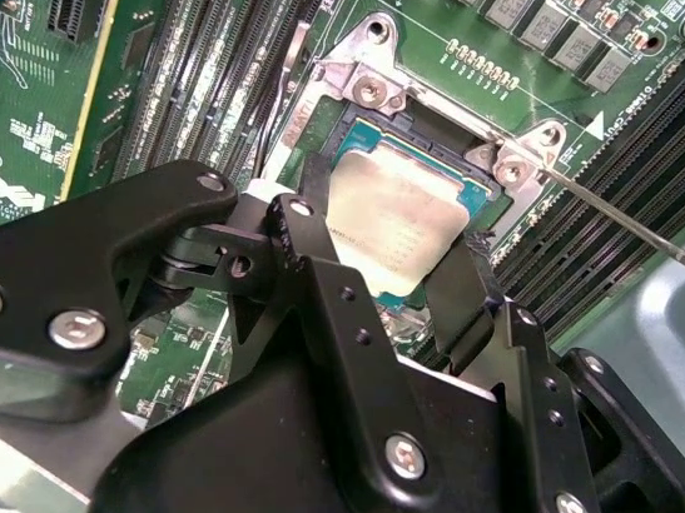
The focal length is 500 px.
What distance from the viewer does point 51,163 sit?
14.9cm

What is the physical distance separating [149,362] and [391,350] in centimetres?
15.1

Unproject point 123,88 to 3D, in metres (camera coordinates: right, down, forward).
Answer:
(-0.053, -0.041, 0.119)

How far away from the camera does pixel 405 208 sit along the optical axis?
14.2cm

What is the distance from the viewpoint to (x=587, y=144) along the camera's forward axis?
0.451 ft

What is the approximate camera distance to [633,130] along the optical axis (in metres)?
0.135

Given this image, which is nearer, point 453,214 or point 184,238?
point 184,238

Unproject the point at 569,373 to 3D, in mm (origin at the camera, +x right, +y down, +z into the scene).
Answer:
(51, 26, 110)

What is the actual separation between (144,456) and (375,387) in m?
0.030

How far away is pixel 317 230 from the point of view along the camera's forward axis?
0.106 m

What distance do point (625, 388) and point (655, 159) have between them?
6.8 cm

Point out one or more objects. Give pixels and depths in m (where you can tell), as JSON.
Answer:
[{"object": "thin wire lever", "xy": [631, 228]}, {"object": "cpu", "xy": [393, 214], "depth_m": 0.143}]

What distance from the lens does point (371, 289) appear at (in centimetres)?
15.9

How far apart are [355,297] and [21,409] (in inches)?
1.95

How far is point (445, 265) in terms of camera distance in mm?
150

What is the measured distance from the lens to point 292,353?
0.080 m

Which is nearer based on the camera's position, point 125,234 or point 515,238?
point 125,234

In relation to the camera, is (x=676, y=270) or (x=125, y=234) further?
(x=676, y=270)
